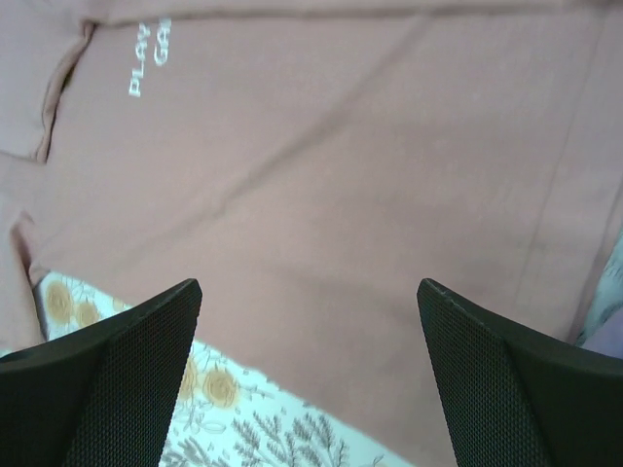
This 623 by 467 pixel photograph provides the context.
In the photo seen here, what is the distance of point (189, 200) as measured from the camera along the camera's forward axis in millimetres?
272

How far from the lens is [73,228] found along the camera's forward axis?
0.329 m

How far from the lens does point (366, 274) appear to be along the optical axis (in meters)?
0.219

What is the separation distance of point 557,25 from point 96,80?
1.043 feet

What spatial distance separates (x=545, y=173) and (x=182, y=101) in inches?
9.11

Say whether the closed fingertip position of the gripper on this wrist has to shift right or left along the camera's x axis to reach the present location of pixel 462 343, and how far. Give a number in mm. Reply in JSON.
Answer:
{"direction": "right", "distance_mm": 43}

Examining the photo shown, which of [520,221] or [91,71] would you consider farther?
[91,71]

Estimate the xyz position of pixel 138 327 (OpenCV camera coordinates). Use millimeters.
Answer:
(-44, 23, 97)

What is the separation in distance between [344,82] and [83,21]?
0.241 m

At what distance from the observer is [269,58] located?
23.9cm

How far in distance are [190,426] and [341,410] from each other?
127 millimetres

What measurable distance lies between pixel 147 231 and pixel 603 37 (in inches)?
11.61

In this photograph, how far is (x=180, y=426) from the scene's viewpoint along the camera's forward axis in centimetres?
28.8

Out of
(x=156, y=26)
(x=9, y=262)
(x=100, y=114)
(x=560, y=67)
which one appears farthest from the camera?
(x=9, y=262)

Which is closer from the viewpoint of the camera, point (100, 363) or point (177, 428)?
point (100, 363)

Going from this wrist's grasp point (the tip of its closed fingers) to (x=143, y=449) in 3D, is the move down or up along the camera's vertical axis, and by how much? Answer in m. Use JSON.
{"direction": "down", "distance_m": 0.036}

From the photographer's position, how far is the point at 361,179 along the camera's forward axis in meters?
0.217

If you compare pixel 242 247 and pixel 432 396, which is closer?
pixel 432 396

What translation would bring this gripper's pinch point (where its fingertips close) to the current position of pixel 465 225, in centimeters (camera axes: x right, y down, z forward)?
(8.0, -2.6, 4.6)

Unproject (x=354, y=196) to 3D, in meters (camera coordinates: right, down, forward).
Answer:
(0.025, -0.024, 0.220)

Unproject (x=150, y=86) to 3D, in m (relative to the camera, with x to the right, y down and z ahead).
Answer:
(-0.120, -0.113, 0.282)

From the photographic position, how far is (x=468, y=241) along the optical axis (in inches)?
7.69

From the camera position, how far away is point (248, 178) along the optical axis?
0.250 m

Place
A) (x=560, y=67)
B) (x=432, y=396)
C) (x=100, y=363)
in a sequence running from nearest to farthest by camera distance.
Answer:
(x=100, y=363), (x=560, y=67), (x=432, y=396)

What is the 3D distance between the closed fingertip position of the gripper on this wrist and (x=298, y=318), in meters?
0.096

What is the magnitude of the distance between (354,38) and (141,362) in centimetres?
19.8

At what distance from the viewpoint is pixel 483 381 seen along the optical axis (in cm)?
9.3
